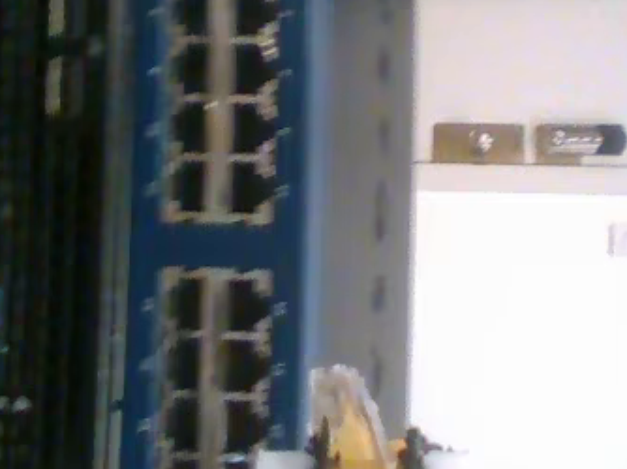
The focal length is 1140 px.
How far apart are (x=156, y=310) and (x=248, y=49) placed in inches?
2.55

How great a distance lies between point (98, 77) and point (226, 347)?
0.069 metres

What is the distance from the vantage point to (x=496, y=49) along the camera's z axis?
3.850 meters

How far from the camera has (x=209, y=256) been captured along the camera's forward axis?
0.268 metres

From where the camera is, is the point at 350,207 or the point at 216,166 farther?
the point at 350,207

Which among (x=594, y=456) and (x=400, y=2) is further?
(x=594, y=456)

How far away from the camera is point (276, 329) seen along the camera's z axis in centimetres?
26.5

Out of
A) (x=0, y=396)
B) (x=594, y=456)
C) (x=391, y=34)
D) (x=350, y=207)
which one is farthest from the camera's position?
(x=594, y=456)

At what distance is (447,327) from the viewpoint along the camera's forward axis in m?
3.811

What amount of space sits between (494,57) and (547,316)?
894 millimetres

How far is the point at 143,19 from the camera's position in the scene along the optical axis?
0.271 m

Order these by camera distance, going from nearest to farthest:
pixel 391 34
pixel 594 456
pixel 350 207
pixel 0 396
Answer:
pixel 0 396, pixel 350 207, pixel 391 34, pixel 594 456

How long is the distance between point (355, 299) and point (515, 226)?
3.498m

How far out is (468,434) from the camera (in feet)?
12.332

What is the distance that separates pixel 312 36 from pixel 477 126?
3628 millimetres

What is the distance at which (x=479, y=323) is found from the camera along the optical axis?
3773 millimetres

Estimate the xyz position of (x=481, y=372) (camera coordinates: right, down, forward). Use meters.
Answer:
(0.555, 0.457, 3.759)

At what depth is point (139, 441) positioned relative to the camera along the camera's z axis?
0.267 m

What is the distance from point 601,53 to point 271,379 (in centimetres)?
368.1

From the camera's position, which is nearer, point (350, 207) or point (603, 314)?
point (350, 207)

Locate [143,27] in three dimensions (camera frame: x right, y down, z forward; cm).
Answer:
(-4.0, -4.9, 27.1)

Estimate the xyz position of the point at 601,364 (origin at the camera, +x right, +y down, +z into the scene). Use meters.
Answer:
(0.932, 0.423, 3.663)

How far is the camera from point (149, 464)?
0.267 m
